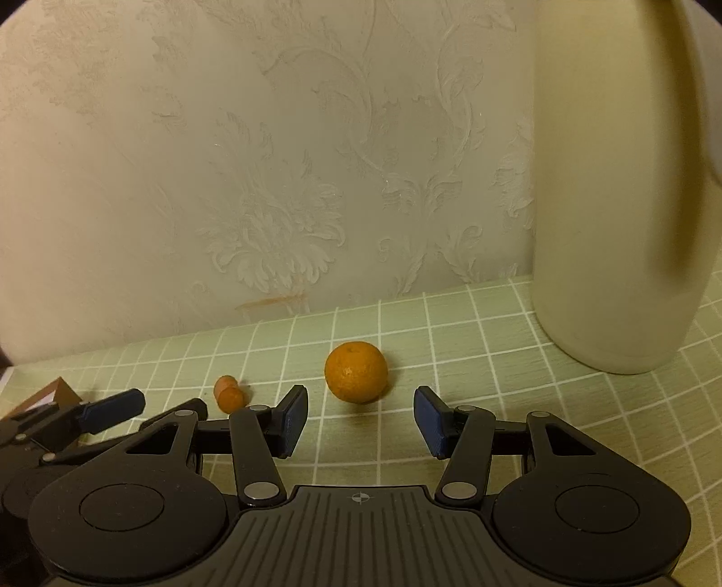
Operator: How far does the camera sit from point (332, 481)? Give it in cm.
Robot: Its depth is about 17.3 cm.
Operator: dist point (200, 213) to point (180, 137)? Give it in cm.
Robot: Just about 7.1 cm.
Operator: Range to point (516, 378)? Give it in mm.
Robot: Point (516, 378) sits about 194 mm away.
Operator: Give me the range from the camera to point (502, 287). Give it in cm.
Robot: Roughly 26.1 cm from the viewpoint.
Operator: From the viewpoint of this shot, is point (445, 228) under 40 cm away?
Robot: Yes
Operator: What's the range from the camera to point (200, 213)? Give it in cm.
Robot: About 26.2 cm.
